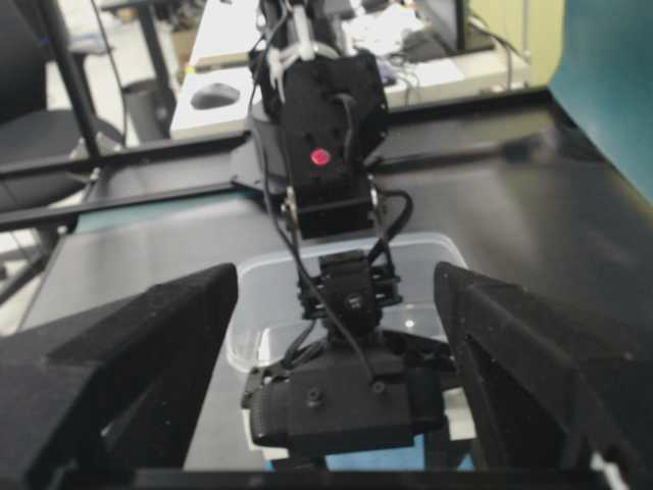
Query: How far back from the lens is pixel [228, 179], in inches?
Result: That's 33.9 inches.
Query: How far does the camera sit from pixel [382, 23], in inches?
Result: 58.8 inches or so.
Query: what depth is pixel [637, 428] at
Give it in inches.
Result: Roughly 3.1 inches.
Query: What distance separates pixel [291, 326] from the camera, in inches?
Result: Maybe 24.7 inches.
Query: How far from the camera would you say pixel [211, 316] is, in inches?
Result: The camera is 5.4 inches from pixel [211, 316].
